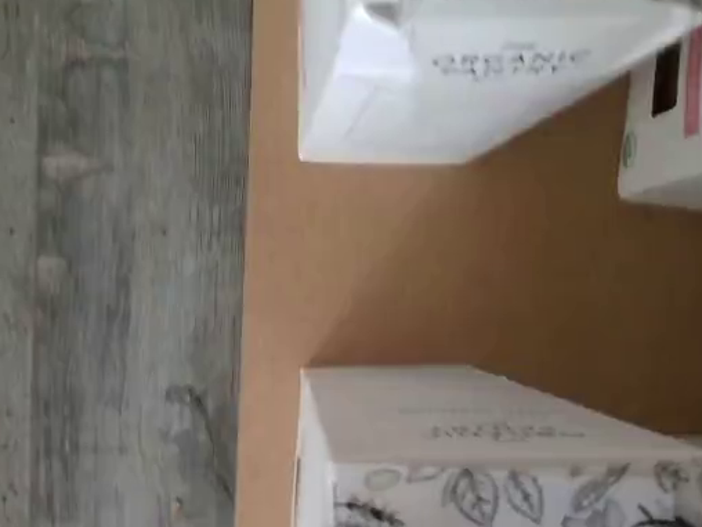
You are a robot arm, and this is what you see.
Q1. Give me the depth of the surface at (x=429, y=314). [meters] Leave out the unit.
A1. 0.318

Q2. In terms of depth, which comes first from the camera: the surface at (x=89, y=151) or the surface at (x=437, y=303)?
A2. surface at (x=437, y=303)

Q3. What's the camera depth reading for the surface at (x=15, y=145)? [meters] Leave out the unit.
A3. 0.372

